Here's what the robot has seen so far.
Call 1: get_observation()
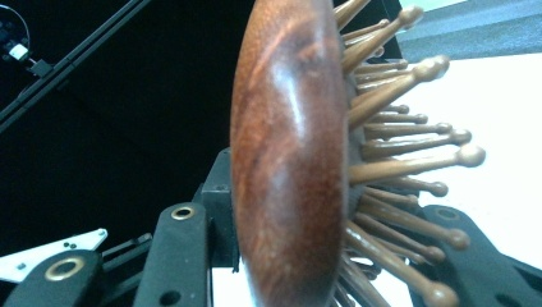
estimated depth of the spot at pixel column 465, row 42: 1.304 m
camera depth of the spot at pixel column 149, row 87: 1.052 m
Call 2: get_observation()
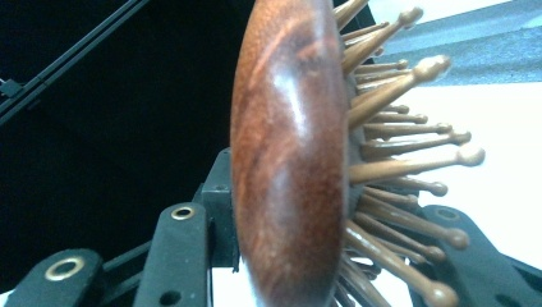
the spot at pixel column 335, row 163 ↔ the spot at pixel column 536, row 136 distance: 0.358 m
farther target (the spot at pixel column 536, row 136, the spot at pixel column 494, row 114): the spot at pixel column 494, row 114
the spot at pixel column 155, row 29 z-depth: 1.023 m
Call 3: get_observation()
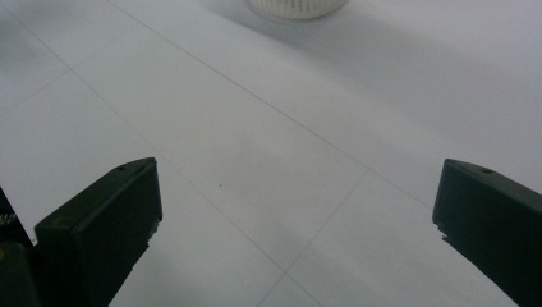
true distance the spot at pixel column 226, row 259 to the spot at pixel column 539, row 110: 0.251 m
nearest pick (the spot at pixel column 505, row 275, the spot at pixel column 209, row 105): the spot at pixel column 505, row 275
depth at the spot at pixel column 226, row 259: 0.181 m
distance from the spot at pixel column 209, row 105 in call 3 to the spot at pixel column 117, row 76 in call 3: 0.114 m
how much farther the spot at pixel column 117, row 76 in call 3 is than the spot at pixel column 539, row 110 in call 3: 0.076 m
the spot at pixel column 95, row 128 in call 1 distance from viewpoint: 0.997 m
